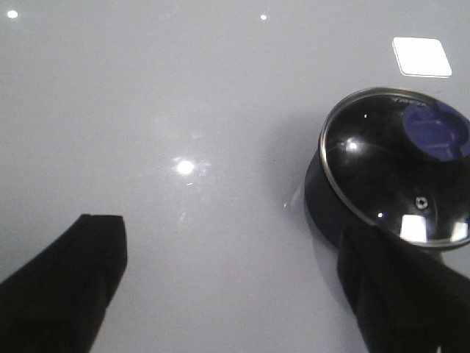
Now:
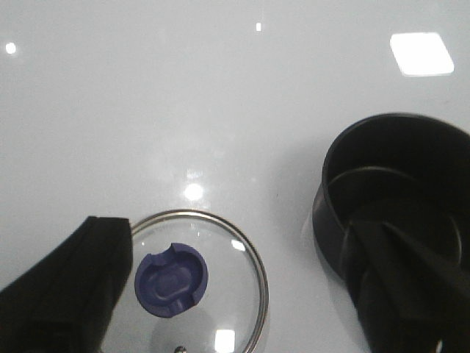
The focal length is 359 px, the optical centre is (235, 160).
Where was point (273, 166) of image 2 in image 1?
[271, 135]
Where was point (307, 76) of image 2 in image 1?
[309, 55]
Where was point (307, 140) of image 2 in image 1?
[304, 113]
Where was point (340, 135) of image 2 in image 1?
[336, 107]
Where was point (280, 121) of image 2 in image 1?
[280, 94]
